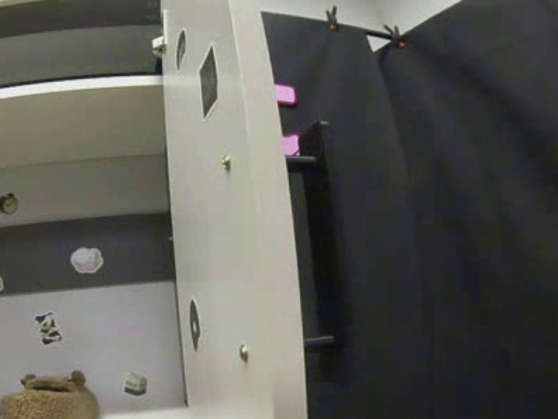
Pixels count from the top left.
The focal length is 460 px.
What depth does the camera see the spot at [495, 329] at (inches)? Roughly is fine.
It's 35 inches away.
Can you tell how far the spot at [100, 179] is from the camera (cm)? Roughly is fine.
Its depth is about 70 centimetres.
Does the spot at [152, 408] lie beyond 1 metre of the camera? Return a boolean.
False
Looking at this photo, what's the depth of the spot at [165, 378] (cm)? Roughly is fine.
Close to 64 centimetres.
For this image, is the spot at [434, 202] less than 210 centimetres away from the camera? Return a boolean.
True
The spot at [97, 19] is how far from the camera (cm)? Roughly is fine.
I'd estimate 54 centimetres.
